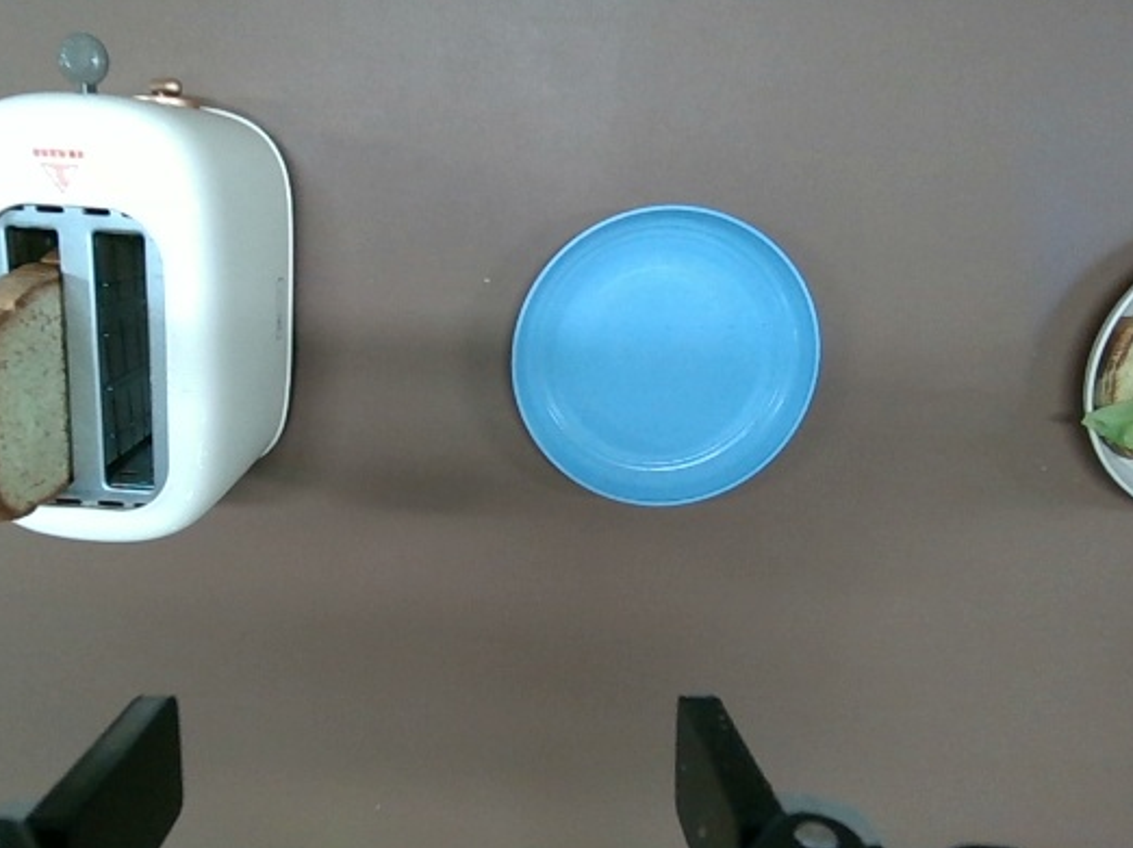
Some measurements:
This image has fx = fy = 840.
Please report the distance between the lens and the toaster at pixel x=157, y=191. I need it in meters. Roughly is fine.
0.39 meters

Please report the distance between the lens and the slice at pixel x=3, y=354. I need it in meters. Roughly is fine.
0.35 meters

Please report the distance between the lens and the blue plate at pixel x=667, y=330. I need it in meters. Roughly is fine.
0.56 meters

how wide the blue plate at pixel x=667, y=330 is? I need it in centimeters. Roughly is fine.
20 centimeters

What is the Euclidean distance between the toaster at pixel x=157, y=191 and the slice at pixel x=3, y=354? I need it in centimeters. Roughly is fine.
10 centimeters

